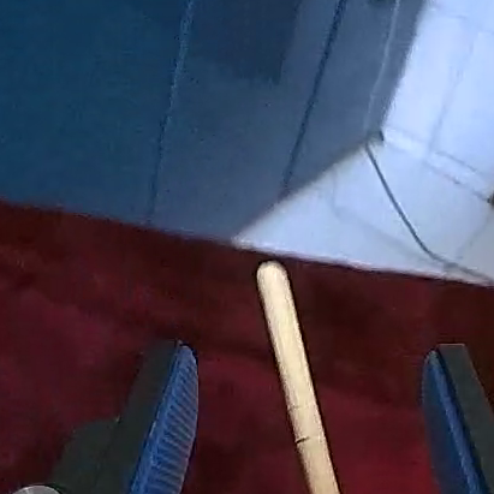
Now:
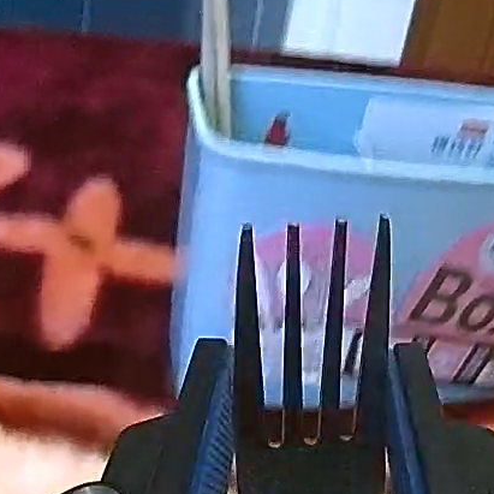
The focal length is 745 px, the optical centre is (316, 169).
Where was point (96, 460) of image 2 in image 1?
out of view
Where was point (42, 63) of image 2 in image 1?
[94, 310]
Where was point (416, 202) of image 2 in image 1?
out of view
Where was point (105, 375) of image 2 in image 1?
out of view
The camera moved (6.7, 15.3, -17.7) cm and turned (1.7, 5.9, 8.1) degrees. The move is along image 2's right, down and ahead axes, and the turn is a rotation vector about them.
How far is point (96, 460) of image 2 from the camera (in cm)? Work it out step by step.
Match in image 1: out of view, so can't triangulate
Depth: about 22.7 cm
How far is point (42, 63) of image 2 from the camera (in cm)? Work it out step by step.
Match in image 1: (94, 310)
Lens distortion: too large to triangulate
Depth: about 46.4 cm
